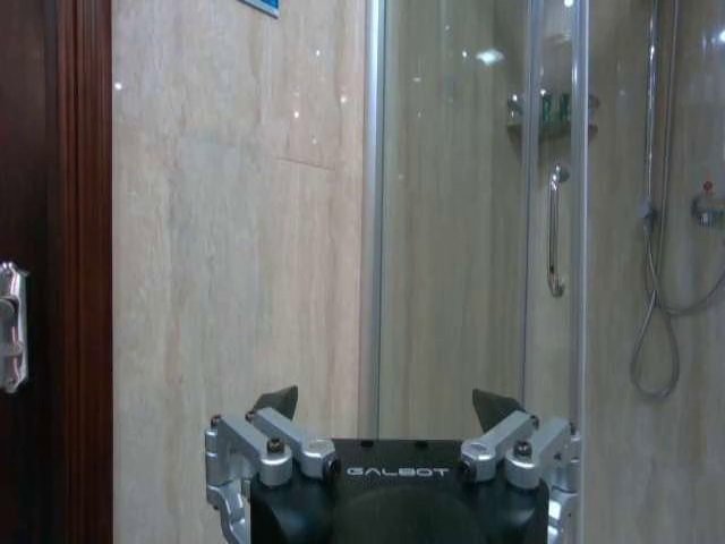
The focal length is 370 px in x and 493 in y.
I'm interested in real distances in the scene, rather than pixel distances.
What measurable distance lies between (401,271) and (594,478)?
103.1cm

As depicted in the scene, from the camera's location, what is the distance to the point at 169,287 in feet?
2.05

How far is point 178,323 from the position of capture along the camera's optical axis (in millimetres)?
636

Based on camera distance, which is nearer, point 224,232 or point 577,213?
point 577,213

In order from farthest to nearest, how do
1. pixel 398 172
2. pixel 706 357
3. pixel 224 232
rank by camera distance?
pixel 706 357, pixel 398 172, pixel 224 232

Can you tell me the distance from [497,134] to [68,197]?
69.1cm

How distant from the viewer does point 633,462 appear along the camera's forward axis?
4.012ft

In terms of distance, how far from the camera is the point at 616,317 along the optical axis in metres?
1.27

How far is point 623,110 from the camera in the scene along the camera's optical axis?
4.161 feet

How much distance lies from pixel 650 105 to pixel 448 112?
896 millimetres

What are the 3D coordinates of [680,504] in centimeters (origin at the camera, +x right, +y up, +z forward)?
(95.9, -53.9, 112.9)

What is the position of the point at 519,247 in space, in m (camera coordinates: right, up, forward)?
(0.257, 0.032, 0.629)

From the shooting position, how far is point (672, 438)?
114.7cm

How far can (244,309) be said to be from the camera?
2.333ft

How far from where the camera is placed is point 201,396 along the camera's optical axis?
661 mm

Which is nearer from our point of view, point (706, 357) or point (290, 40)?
point (290, 40)

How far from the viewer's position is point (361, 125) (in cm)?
89.9

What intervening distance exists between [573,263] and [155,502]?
2.477 ft

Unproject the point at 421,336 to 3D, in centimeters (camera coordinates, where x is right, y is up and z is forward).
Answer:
(11.2, -10.1, 78.5)

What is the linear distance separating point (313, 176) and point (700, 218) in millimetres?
1160

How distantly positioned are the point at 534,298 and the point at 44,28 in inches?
32.60

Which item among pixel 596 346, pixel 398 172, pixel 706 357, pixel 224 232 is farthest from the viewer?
pixel 596 346

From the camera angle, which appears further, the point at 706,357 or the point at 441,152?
the point at 706,357
